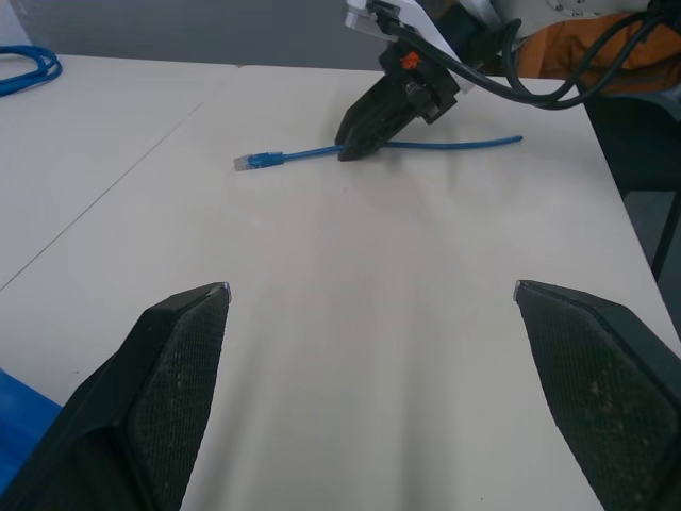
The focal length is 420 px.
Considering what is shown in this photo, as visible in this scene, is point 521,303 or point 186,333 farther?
point 521,303

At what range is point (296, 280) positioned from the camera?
0.865 feet

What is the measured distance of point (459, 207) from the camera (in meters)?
0.314

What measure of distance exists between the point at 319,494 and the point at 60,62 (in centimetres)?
69.1

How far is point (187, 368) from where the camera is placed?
0.076 meters

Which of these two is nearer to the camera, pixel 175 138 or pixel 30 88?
pixel 175 138

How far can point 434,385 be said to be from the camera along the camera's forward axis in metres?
0.208

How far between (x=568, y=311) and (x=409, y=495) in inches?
5.08

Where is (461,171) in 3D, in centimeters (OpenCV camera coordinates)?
(10.0, -7.0, 34.6)

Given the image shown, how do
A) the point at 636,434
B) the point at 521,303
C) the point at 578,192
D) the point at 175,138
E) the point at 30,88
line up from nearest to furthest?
the point at 636,434
the point at 521,303
the point at 578,192
the point at 175,138
the point at 30,88

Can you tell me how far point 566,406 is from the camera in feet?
0.265

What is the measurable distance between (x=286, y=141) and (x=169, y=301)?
1.099 ft

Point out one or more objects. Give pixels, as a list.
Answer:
- cable (310,153)

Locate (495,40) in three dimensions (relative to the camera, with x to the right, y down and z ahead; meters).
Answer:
(0.116, -0.161, 0.311)

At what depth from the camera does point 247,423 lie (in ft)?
0.641

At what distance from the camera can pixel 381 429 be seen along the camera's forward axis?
19.3 cm

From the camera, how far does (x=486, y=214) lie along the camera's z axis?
30.6 centimetres
